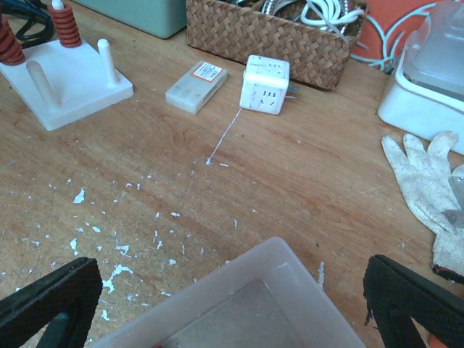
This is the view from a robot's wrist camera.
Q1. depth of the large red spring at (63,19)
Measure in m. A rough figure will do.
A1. 0.38

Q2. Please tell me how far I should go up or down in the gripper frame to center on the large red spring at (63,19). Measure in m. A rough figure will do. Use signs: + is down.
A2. -0.09

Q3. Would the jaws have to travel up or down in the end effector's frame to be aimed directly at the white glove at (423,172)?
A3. down

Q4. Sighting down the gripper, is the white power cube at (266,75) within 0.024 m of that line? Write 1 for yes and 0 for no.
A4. 0

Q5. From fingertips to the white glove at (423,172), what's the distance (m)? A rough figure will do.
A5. 0.36

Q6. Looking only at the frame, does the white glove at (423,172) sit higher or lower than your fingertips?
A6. higher

